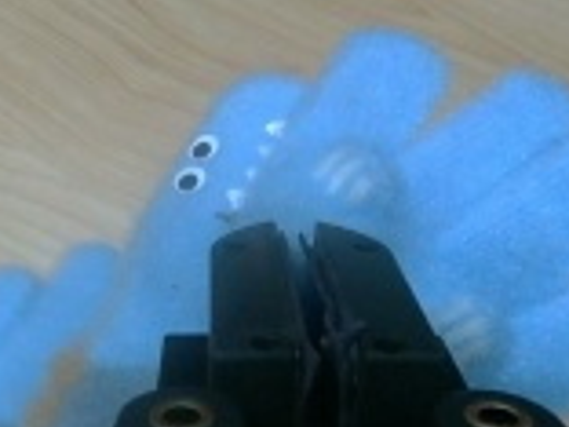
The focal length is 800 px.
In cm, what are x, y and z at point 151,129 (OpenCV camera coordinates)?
(-5.1, -3.2, 29.9)

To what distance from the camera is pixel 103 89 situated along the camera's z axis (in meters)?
0.310

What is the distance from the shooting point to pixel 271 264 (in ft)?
0.325

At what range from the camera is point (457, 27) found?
344 mm

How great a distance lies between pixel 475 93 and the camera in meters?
0.320

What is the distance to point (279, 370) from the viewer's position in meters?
0.078

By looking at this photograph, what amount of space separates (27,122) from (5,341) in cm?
10.0

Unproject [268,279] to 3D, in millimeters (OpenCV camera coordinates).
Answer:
(-2, 8, 95)

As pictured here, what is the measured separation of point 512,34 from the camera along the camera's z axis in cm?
34.3

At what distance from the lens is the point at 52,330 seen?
0.771 ft

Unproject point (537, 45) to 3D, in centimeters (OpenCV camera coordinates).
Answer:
(10.3, -6.8, 34.0)

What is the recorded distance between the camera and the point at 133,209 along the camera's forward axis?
0.906 feet

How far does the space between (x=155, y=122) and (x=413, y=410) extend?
0.238 m

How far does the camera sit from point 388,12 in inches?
13.69
